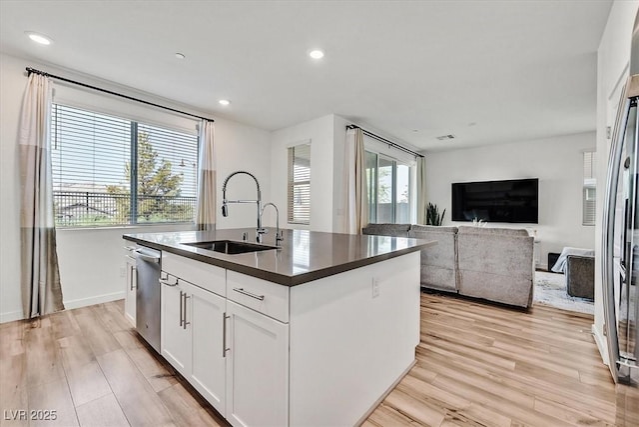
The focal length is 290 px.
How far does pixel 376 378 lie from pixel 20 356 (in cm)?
256

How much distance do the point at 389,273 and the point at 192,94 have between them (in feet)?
11.1

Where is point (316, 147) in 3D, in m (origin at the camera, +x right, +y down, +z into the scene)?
(-0.06, -1.06, 4.64)

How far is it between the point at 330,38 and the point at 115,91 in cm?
268

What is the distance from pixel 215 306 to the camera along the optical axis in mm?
1466

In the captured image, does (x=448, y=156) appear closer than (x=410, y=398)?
No

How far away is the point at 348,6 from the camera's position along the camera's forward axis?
2.07 m

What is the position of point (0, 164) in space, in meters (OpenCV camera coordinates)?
(-3.01, -0.46, 2.71)

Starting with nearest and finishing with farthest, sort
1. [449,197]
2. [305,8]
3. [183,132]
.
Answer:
[305,8] < [183,132] < [449,197]

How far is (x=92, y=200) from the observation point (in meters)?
3.29

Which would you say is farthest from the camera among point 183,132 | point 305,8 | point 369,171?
point 369,171

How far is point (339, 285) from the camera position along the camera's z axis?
1.33 m

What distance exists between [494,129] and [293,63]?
4.05 metres

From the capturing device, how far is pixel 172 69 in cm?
300

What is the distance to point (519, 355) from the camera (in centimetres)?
223

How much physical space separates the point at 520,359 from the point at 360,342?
5.04 feet

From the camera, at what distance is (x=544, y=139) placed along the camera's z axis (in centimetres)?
570

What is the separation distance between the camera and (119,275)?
11.5 feet

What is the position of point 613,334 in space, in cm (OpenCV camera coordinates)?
(85, 35, 83)

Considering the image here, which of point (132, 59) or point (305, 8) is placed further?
point (132, 59)

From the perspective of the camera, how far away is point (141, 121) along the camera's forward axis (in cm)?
363

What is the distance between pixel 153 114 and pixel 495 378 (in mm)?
4490

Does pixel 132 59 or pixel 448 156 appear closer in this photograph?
pixel 132 59
